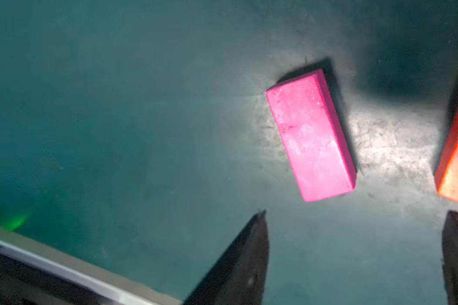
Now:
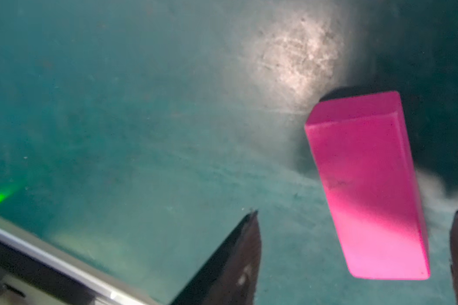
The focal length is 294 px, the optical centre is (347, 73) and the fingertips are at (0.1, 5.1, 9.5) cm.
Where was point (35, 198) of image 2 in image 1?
[63, 205]
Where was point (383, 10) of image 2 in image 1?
[307, 21]
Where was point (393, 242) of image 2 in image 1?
[329, 166]
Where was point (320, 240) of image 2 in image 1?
[284, 186]
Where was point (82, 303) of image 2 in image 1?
out of view
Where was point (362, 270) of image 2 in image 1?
[312, 193]
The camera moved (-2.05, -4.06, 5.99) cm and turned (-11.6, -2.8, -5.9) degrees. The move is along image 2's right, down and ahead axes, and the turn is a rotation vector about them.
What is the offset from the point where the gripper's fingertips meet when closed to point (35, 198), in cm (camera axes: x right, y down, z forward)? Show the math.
In image 1: (63, 205)
Lens distortion: small
With the camera's turn undone = (63, 205) rotated by (11.6, 2.8, 5.9) degrees = (96, 109)
Parallax in y = 109 - 198 = -89 px
Pixels from centre = 109 - 73 = 36 px
Depth = (focal length * move down - pixels from centre * move ahead) / parallax = (294 * (-4.06) - 36 * 5.99) / (-89) = (-1193.64 - 215.64) / (-89) = -1409.28 / (-89) = 15.8 cm
Right of the camera ≈ -16.9 cm
Down from the camera ≈ 6.3 cm
From the fingertips = (right, down, depth) - fingertips = (-16.9, 6.3, 15.8) - (0.1, 5.1, 9.5) = (-17.0, 1.2, 6.3) cm
Would the fingertips close on that exact spot? no
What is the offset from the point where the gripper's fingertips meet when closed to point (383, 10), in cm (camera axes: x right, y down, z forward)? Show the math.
In image 1: (307, 21)
Lens distortion: small
With the camera's turn undone = (307, 21) rotated by (11.6, 2.8, 5.9) degrees = (329, -46)
Parallax in y = -46 - 10 = -56 px
Pixels from centre = -46 - 73 = -119 px
Depth = (focal length * move down - pixels from centre * move ahead) / parallax = (294 * (-4.06) - (-119) * 5.99) / (-56) = (-1193.64 - (-712.81)) / (-56) = -480.83 / (-56) = 8.6 cm
Right of the camera = (x - centre x) * depth / focal length = (383 - 347) * 8.6 / 294 = 1.1 cm
Down from the camera = (y - centre y) * depth / focal length = (10 - 73) * 8.6 / 294 = -1.8 cm
From the fingertips = (right, down, depth) - fingertips = (1.1, -1.8, 8.6) - (0.1, 5.1, 9.5) = (1.0, -6.9, -0.9) cm
Would the fingertips close on that exact spot? no
